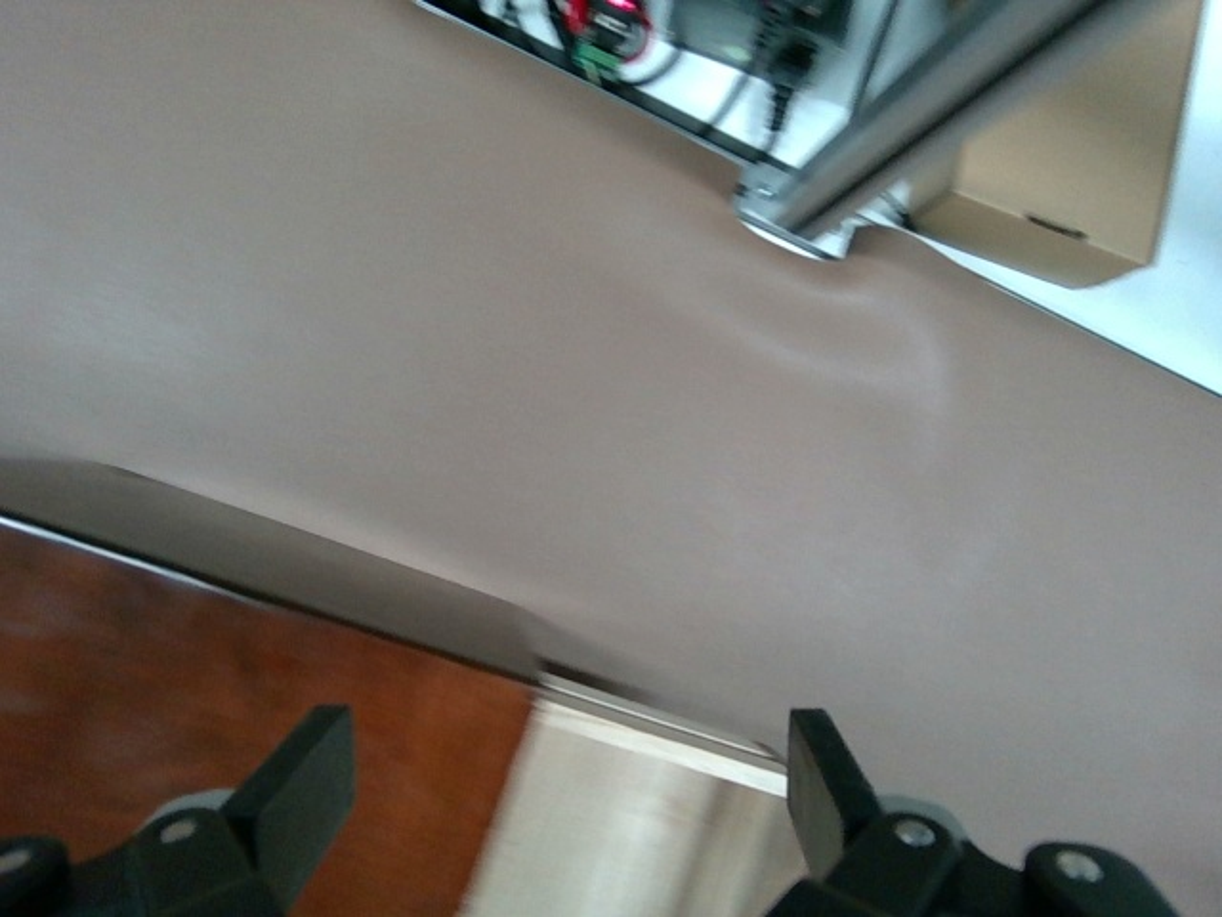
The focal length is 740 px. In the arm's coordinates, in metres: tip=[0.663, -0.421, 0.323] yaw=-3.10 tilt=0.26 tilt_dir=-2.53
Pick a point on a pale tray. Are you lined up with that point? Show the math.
Pale tray: pixel (631, 831)
Where the gripper would land: (495, 589)
Error right in the image ~ 0.088 m
Error up in the image ~ -0.168 m
Image right, in the arm's axes = (cos(yaw), sin(yaw)) = (cos(-3.10), sin(-3.10)) = (-0.999, -0.042)
Image up, in the arm's axes = (-sin(yaw), cos(yaw)) = (0.042, -0.999)
Move = error right * image right + error up * image up = 0.088 * (-0.999, -0.042) + (-0.168) * (0.042, -0.999) = (-0.095, 0.164) m
Target = tip + move = (0.663, -0.421) + (-0.095, 0.164) = (0.568, -0.257) m
Length of the move = sqrt((-0.095)**2 + 0.164**2) = 0.190 m
Lined up (within 0.02 m)? 0.190 >= 0.02, so no
